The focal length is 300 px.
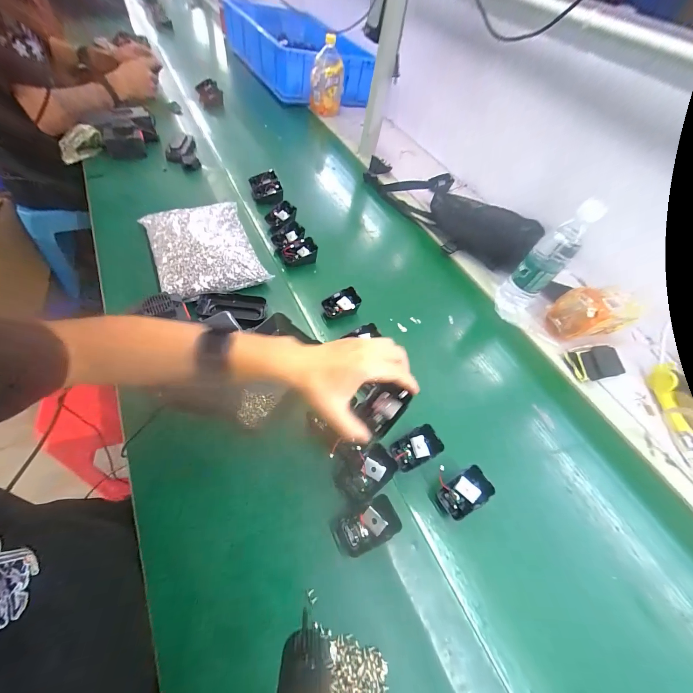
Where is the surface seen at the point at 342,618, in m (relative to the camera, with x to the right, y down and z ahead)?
(-0.004, 0.294, 0.322)

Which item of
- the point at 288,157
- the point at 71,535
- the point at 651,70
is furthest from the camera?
the point at 288,157

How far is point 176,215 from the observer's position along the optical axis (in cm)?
58.2

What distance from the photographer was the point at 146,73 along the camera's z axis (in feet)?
2.812

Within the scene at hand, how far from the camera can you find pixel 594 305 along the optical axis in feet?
1.796

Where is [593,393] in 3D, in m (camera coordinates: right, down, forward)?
(0.444, 0.085, 0.535)

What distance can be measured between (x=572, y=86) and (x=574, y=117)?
0.111m

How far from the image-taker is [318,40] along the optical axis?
0.962 meters

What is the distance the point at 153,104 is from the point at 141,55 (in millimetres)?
135

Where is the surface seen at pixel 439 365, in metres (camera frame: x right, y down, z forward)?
(0.227, 0.046, 0.730)

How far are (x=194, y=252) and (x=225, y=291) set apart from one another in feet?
0.260

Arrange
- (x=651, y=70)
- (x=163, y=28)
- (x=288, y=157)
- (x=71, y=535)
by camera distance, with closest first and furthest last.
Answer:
(x=71, y=535), (x=651, y=70), (x=288, y=157), (x=163, y=28)

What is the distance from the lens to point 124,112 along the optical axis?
0.714 metres

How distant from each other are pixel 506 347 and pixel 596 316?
0.513 ft

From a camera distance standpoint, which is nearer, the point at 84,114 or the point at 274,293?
the point at 274,293

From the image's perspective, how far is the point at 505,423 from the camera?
62.9 cm

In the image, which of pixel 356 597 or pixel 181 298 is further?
pixel 181 298

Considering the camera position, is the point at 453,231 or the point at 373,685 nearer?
the point at 373,685

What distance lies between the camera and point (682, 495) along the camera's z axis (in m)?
0.462

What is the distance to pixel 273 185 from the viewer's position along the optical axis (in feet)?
2.273

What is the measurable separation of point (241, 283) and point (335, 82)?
940 mm

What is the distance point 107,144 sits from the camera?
70.9 centimetres

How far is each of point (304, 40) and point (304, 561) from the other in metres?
1.438
